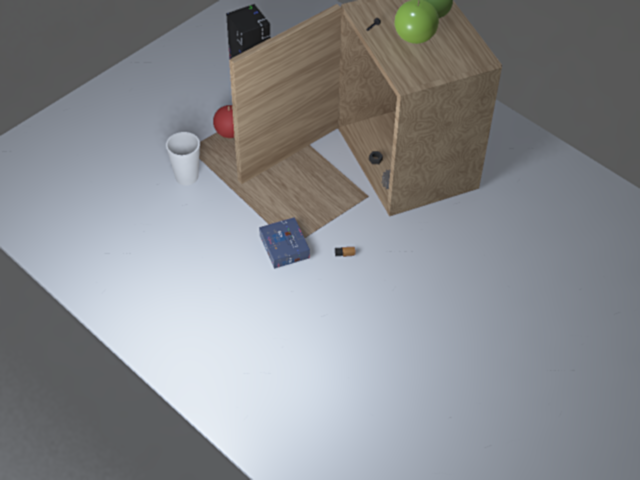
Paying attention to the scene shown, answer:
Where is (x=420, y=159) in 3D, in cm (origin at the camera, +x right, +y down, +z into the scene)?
(19.2, -15.4, 208.2)

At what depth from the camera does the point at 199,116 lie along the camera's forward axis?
7.727 feet

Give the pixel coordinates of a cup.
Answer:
(184, 157)

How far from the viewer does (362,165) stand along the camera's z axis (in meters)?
2.25

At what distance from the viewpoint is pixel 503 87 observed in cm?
356.7

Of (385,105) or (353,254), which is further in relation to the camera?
(385,105)

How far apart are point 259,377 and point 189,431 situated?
2.887ft

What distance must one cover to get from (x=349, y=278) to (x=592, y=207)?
0.53m

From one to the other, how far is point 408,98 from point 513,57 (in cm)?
182.7

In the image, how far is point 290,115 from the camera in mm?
2187

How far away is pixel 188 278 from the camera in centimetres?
208.2

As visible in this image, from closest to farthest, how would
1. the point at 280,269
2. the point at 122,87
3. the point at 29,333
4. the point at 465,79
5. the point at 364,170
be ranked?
1. the point at 465,79
2. the point at 280,269
3. the point at 364,170
4. the point at 122,87
5. the point at 29,333

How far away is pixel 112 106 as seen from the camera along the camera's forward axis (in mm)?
2371

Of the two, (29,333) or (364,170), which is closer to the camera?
(364,170)

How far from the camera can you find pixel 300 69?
83.21 inches

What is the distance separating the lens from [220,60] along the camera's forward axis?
97.15 inches

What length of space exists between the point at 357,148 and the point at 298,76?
23.5 centimetres

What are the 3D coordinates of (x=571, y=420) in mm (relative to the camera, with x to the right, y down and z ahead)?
(437, 314, 1898)
